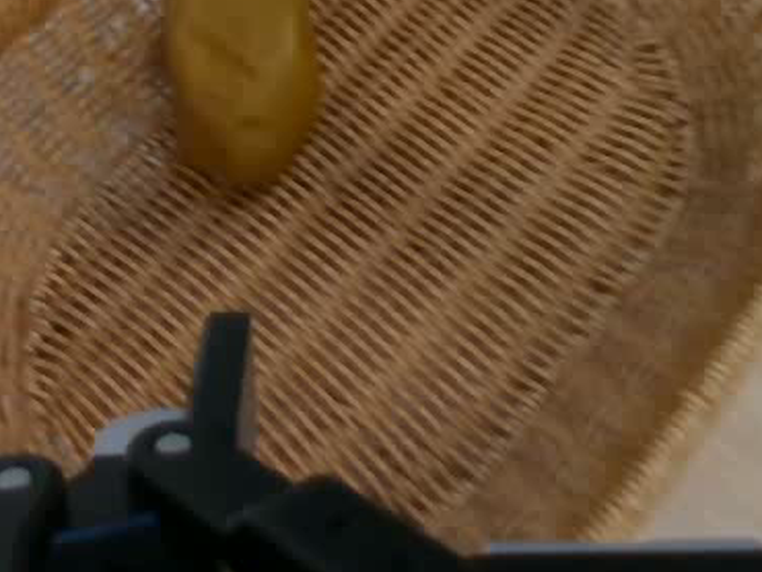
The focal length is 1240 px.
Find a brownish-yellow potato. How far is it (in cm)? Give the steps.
Location: (239, 40)
Edge pixels: (170, 69), (313, 49)
Apparent size = √((313 - 170)² + (69 - 49)²) = 144 px
Physical size ≈ 4.9 cm
Depth = focal length · physical size / apparent size = 1240 · 4.9 / 144 = 42.2 cm
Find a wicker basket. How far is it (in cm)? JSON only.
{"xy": [592, 151], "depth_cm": 44.0}
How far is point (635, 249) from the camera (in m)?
0.417
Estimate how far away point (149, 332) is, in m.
0.421
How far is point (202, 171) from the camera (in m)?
0.448
